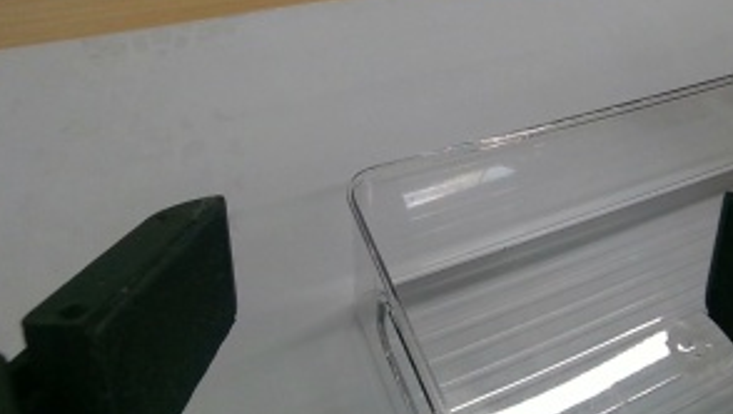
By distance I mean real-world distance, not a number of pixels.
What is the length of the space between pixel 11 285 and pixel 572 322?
0.233 metres

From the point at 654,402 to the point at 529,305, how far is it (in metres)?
0.060

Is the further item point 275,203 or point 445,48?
point 445,48

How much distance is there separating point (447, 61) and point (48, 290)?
0.240m

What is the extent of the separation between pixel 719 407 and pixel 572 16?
0.890ft

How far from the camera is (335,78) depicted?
31.8cm

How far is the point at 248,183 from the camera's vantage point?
10.61 inches

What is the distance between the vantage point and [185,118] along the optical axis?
296 millimetres

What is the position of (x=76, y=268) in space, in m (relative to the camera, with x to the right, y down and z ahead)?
(-0.122, 0.026, 0.240)

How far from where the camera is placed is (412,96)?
31.1 cm

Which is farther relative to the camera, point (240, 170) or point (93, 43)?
point (93, 43)

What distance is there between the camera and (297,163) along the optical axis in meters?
0.278

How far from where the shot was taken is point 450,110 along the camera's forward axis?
0.996 ft

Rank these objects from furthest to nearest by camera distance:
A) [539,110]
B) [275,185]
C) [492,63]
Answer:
[492,63] > [539,110] > [275,185]

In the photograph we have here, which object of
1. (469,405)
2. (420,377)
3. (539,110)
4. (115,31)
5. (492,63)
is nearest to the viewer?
(420,377)

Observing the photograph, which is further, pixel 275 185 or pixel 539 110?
pixel 539 110

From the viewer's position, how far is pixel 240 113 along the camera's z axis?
0.982 feet

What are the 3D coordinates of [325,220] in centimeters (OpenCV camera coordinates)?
(-1.9, 0.6, 25.7)

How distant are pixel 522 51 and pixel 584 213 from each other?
13.2 centimetres

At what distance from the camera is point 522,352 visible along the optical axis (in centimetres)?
21.7

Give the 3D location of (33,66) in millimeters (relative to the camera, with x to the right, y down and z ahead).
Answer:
(-187, -80, 319)

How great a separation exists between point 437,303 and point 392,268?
2.5 cm

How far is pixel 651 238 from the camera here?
0.251 m
